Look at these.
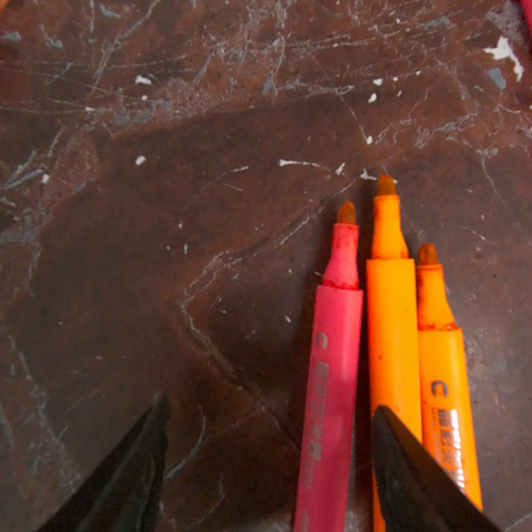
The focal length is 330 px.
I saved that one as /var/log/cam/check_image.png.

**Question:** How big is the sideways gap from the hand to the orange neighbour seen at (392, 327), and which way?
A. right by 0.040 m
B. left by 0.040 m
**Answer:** A

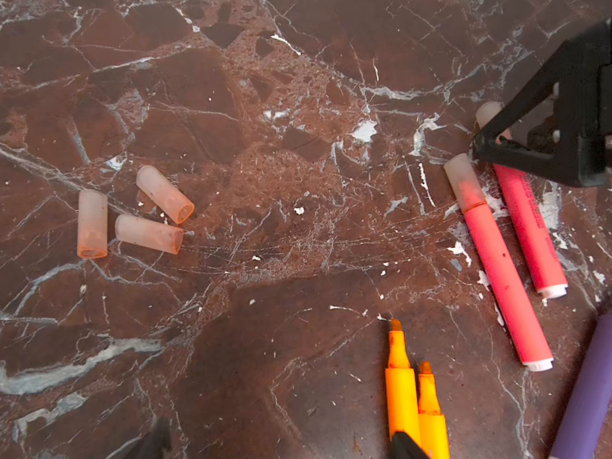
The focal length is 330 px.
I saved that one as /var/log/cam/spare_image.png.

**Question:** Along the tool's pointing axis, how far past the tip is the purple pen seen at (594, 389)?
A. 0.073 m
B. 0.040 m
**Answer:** A

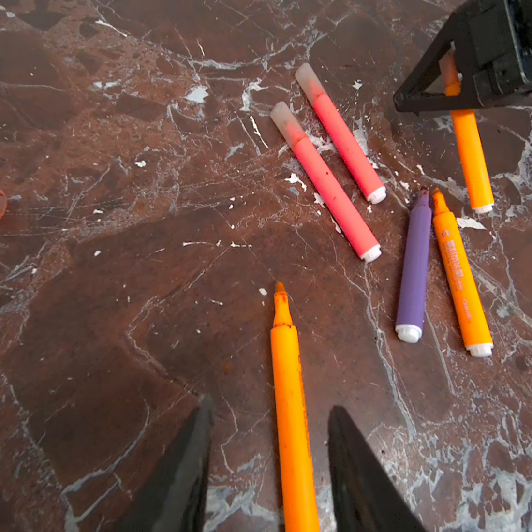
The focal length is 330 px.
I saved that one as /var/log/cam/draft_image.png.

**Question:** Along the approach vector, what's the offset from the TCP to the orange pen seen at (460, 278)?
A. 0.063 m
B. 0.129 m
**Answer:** B

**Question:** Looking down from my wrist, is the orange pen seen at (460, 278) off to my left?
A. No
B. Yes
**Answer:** A

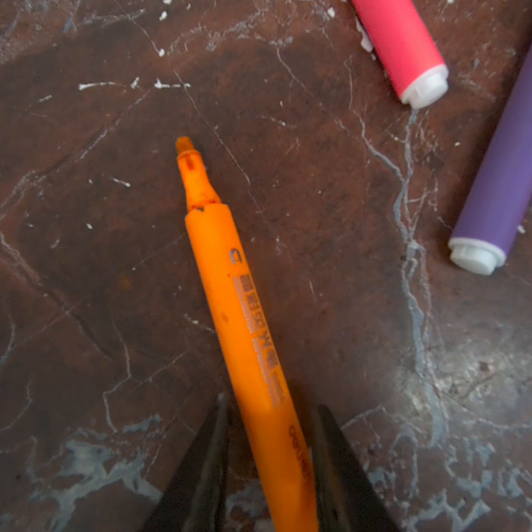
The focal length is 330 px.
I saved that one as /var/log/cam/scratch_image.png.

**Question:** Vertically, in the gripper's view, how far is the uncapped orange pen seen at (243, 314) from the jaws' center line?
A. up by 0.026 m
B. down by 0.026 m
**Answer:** A

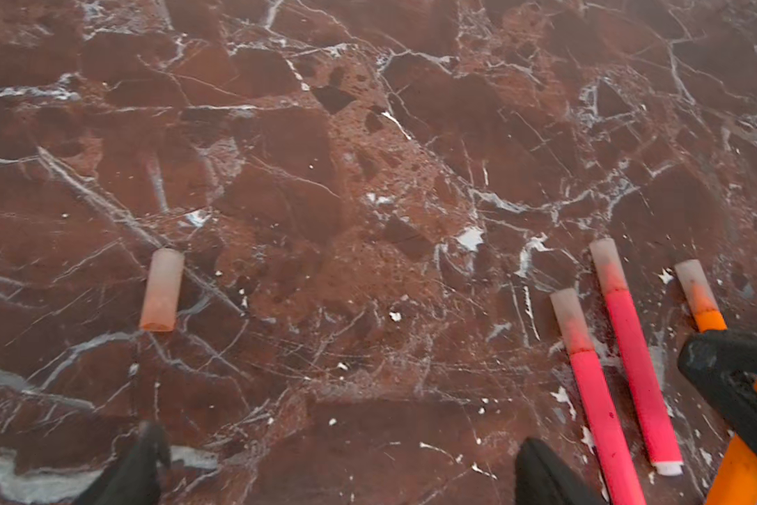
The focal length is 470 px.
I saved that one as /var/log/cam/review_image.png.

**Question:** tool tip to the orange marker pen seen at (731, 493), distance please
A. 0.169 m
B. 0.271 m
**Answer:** A

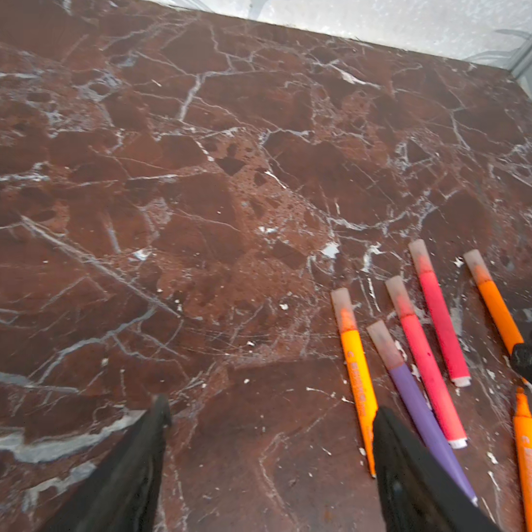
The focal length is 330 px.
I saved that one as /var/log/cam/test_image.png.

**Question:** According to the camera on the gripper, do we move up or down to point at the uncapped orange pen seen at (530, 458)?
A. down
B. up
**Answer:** A

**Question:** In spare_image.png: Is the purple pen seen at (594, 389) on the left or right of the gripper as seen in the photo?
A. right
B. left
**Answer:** A

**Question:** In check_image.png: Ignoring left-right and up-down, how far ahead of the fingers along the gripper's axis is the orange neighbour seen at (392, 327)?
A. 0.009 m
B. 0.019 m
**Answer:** B

